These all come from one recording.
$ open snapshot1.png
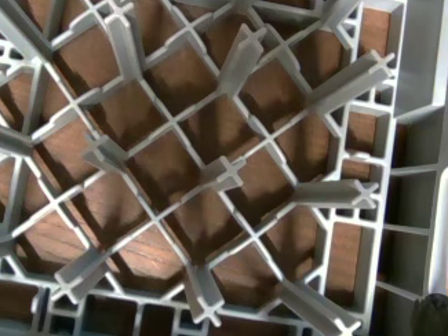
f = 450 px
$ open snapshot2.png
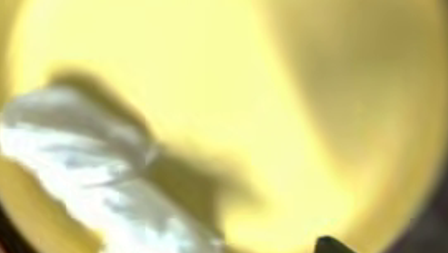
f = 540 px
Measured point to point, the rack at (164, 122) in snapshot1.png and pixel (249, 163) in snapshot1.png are 2.2 in apart.
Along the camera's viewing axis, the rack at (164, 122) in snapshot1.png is 10.3 in out.
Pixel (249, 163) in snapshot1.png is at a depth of 10.5 in.
